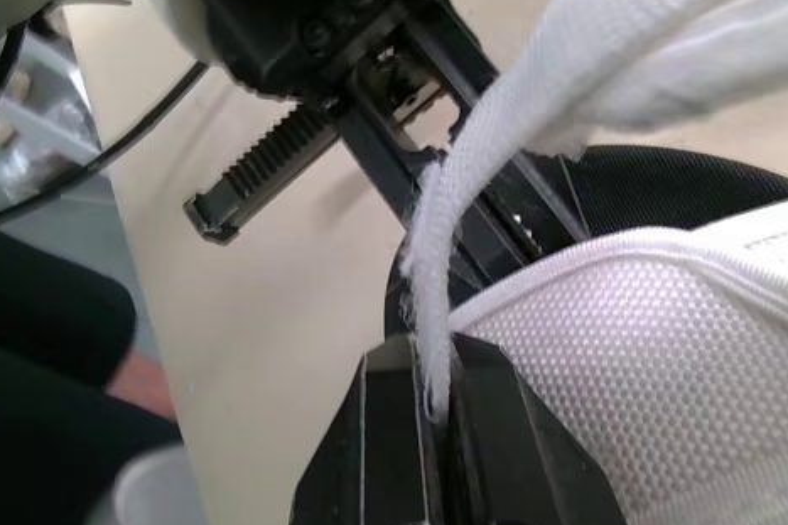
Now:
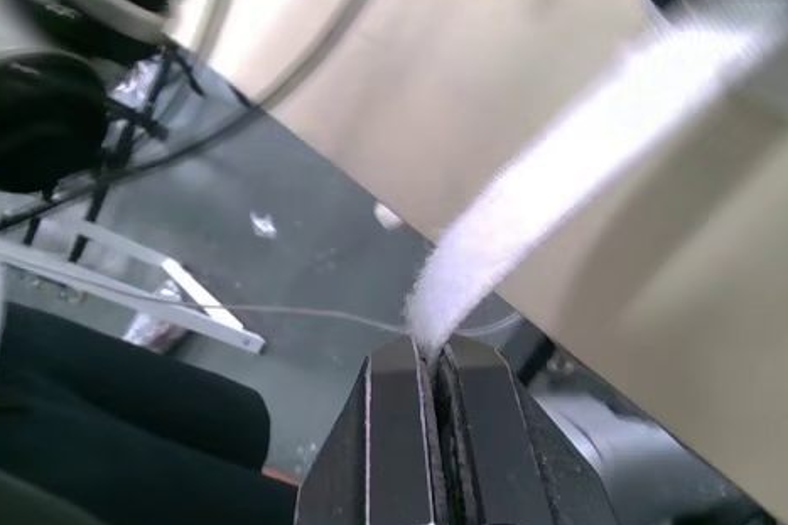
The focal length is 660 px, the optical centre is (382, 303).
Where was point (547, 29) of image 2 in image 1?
[329, 223]
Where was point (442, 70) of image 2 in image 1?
hidden
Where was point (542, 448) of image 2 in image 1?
on the gripper
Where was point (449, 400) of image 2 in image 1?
on the gripper
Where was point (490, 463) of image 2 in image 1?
on the gripper
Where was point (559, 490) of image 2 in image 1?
on the gripper
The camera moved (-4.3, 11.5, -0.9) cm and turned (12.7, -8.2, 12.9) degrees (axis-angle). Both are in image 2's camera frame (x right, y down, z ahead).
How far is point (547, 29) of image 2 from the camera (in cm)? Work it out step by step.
Match in image 1: (329, 223)
Lens distortion: small
Without the rotation = (329, 223) rotated by (-12.7, 8.2, -12.9) degrees = (423, 372)
Parallax in y = 372 − 29 = 343 px
Pixels from centre = 372 − 303 = 69 px
Depth = (focal length × move down − pixels from centre × move ahead) ÷ parallax = (660 × 11.5 − 69 × (-0.9)) ÷ 343 = (7590 − (-62.1)) ÷ 343 = 7652.1 ÷ 343 = 22.3 cm
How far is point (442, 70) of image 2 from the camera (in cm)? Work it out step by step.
Match in image 1: hidden, so can't triangulate
Depth by eye ≈ 25.2 cm
